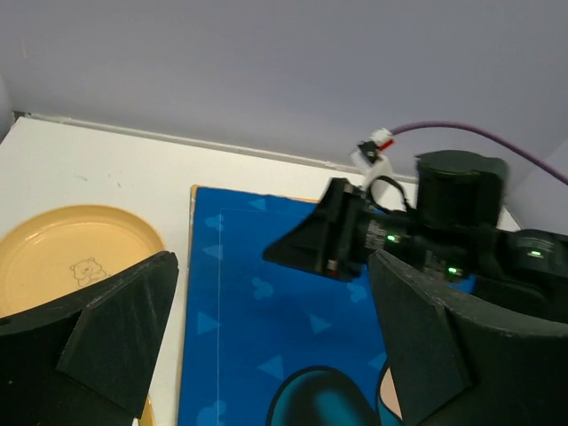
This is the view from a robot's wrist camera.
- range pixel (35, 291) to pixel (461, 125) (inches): 32.1
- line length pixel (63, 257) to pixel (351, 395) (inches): 16.0
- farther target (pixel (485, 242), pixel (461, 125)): pixel (461, 125)
